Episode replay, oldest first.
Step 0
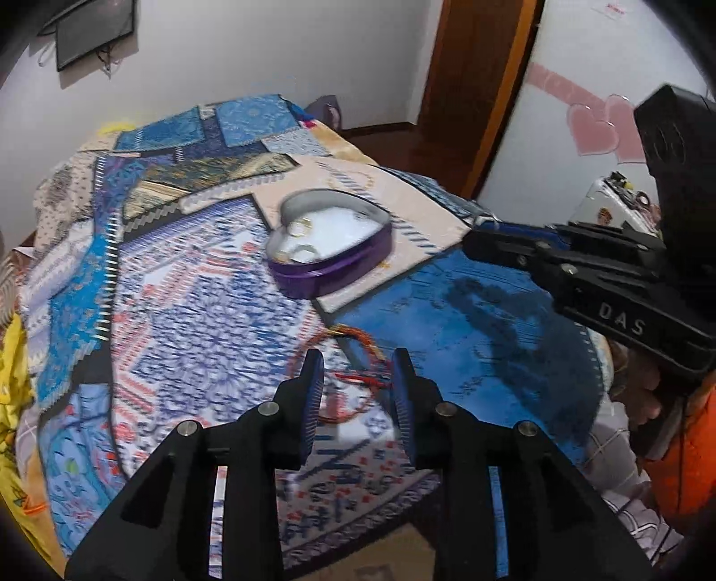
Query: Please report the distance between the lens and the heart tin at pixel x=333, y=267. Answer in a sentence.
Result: The distance from the camera to the heart tin at pixel x=333, y=267 is 0.187 metres.
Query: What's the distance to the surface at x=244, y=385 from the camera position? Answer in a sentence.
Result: Measured from the camera, the surface at x=244, y=385 is 0.158 metres away.
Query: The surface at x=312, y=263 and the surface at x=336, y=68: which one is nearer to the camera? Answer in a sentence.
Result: In the depth comparison of the surface at x=312, y=263 and the surface at x=336, y=68, the closer one is the surface at x=312, y=263.
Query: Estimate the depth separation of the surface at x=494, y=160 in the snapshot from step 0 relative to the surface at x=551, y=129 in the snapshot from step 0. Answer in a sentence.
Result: The difference in camera distance, the surface at x=494, y=160 in the snapshot from step 0 minus the surface at x=551, y=129 in the snapshot from step 0, is 0.299 metres.
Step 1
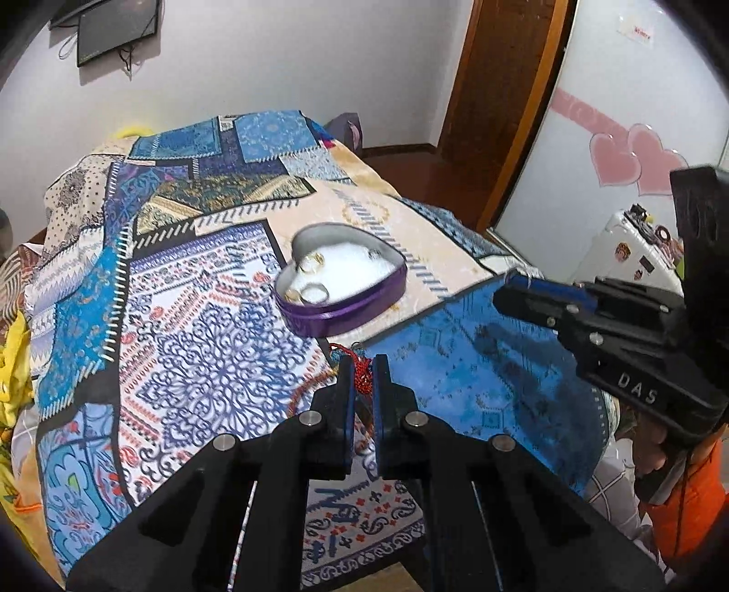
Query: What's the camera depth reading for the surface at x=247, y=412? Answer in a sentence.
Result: From the lens, the surface at x=247, y=412 is about 0.162 metres away.
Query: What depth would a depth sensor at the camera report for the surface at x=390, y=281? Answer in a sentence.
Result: The surface at x=390, y=281 lies at roughly 0.202 metres from the camera.
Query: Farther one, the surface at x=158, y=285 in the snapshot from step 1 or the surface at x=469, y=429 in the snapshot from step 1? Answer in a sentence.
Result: Of the surface at x=158, y=285 in the snapshot from step 1 and the surface at x=469, y=429 in the snapshot from step 1, the camera is farther from the surface at x=158, y=285 in the snapshot from step 1.
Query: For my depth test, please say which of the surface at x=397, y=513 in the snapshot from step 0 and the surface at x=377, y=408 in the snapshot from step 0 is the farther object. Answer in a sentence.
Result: Looking at the surface at x=397, y=513 in the snapshot from step 0 and the surface at x=377, y=408 in the snapshot from step 0, the one further back is the surface at x=377, y=408 in the snapshot from step 0.
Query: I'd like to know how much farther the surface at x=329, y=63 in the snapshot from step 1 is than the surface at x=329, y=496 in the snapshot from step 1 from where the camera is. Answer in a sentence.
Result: The surface at x=329, y=63 in the snapshot from step 1 is farther from the camera than the surface at x=329, y=496 in the snapshot from step 1 by 1.008 metres.
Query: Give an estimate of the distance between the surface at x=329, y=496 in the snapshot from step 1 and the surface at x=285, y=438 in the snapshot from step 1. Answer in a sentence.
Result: The distance separating the surface at x=329, y=496 in the snapshot from step 1 and the surface at x=285, y=438 in the snapshot from step 1 is roughly 0.095 metres.
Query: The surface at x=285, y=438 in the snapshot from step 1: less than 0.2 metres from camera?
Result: Yes.
